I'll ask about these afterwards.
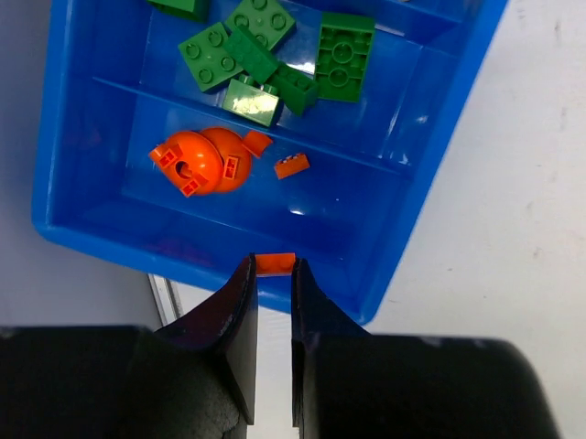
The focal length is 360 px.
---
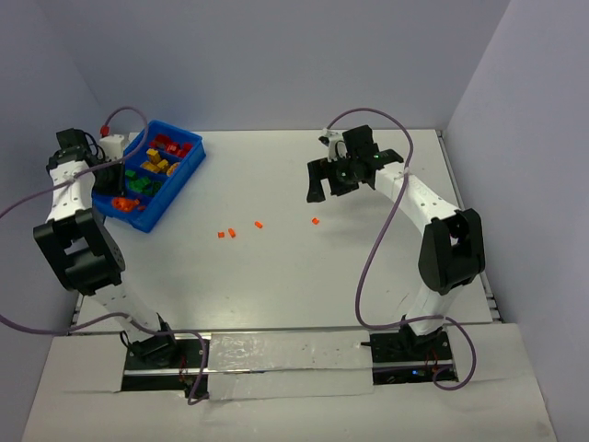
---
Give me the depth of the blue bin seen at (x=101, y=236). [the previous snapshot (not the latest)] 201 millimeters
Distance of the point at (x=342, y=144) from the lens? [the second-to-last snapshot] 254 millimeters
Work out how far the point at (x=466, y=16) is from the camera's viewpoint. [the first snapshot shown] 174 millimeters
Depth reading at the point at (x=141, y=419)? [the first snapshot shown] 40 millimeters
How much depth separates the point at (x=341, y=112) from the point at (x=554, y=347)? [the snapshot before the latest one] 56 millimeters
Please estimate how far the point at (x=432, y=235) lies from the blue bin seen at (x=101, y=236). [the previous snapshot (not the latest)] 230 millimeters
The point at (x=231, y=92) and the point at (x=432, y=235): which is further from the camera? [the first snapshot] the point at (x=432, y=235)
